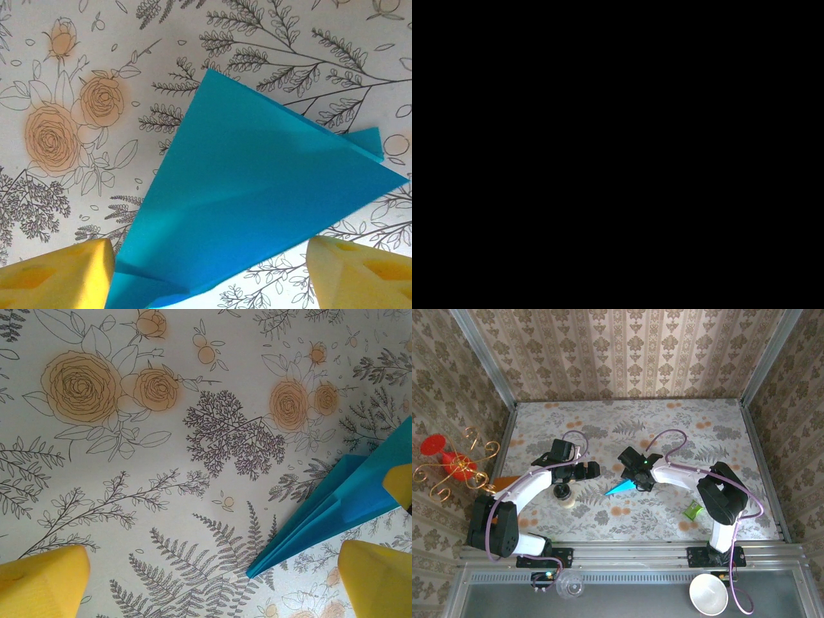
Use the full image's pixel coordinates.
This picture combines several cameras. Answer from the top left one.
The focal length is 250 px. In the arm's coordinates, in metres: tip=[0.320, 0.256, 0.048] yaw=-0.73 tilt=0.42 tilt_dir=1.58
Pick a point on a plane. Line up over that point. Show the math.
Plane: at (257, 193)
Spot straight below the gripper: (222, 229)
Gap right in the image ≈ 0.015 m
Gap up in the image ≈ 0.018 m
Image right, in the arm's axes = (cos(yaw), sin(yaw)) = (cos(-0.73), sin(-0.73)) = (0.745, -0.667)
Image up, in the arm's axes = (-sin(yaw), cos(yaw)) = (0.667, 0.745)
Move = gap right * image right + gap up * image up = 0.015 * (0.745, -0.667) + 0.018 * (0.667, 0.745) = (0.023, 0.003) m
Target = tip + move = (0.320, 0.256) + (0.023, 0.003) = (0.343, 0.259) m
Distance to move = sqrt(0.023^2 + 0.003^2) = 0.023 m
Lined up before moving (within 0.02 m)? 0.023 >= 0.02, so no
